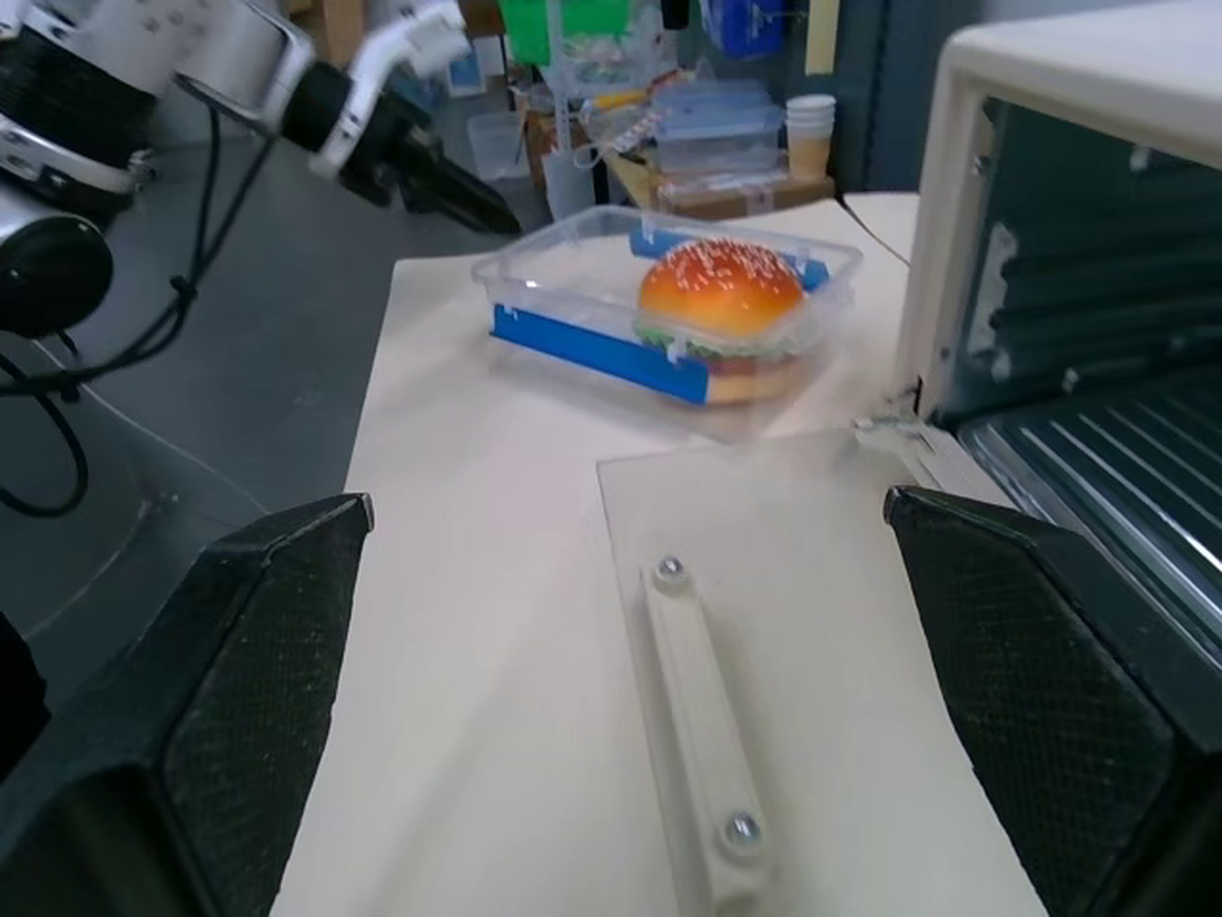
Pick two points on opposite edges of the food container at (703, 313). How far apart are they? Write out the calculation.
Actual size ≈ 20.2 cm
Endpoints: (475, 275), (827, 335)
Size in the image = √((827 − 475)² + (335 − 275)²) = 357 px
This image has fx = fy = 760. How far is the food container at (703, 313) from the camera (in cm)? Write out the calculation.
Distance from the camera = focal length × actual size / size in the image = 760 × 20.2 / 357 = 43.0 cm
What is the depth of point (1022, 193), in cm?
27.9
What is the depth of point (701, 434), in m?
0.40
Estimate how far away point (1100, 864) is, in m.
0.06
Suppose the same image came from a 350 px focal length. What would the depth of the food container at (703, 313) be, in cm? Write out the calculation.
Distance from the camera = focal length × actual size / size in the image = 350 × 20.2 / 357 = 19.8 cm
